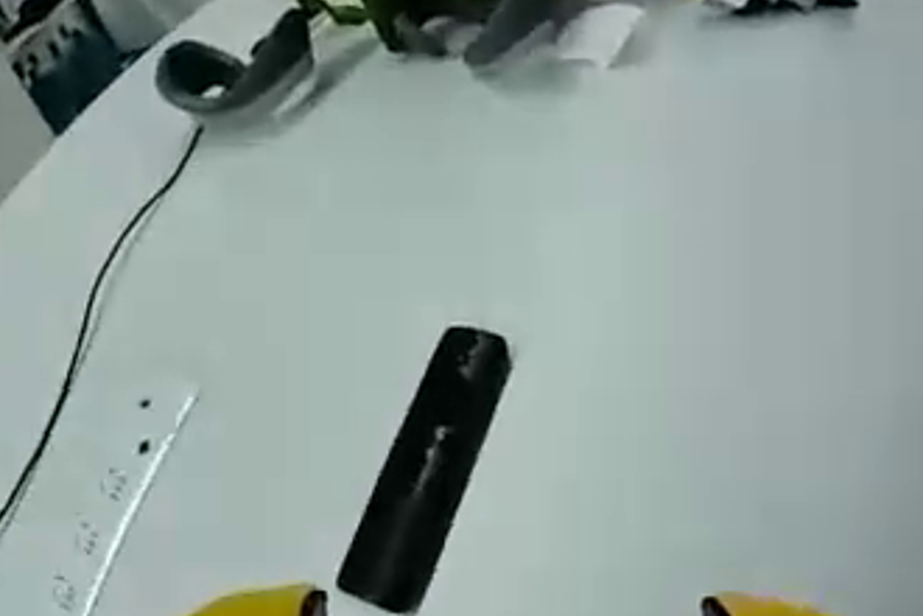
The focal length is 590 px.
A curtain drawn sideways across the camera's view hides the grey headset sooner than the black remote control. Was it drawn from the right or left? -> left
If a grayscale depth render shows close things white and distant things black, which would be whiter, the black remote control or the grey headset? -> the black remote control
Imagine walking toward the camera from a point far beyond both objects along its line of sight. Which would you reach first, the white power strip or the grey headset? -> the grey headset
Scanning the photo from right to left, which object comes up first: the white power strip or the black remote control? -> the black remote control
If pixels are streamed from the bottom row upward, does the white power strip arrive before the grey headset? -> yes
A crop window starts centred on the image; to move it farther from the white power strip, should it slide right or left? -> right
